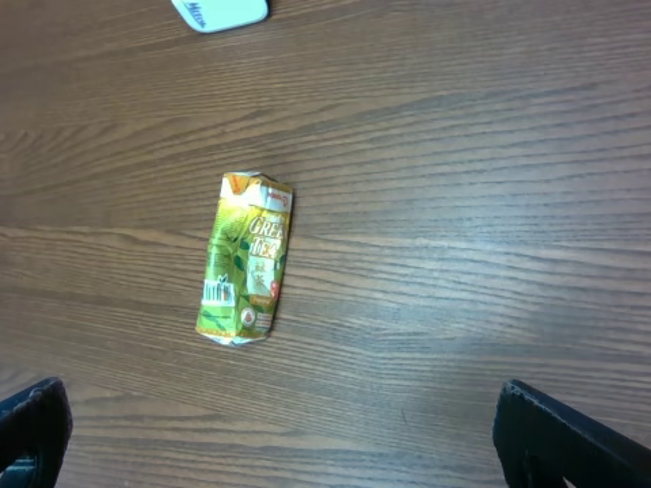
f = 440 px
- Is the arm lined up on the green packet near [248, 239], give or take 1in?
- No.
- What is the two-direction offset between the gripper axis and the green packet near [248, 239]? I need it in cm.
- 2.6cm to the left, 7.4cm down.
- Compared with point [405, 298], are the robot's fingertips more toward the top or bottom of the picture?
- Bottom.
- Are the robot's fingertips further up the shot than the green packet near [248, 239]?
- No.
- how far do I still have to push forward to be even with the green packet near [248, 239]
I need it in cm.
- 25.1cm.
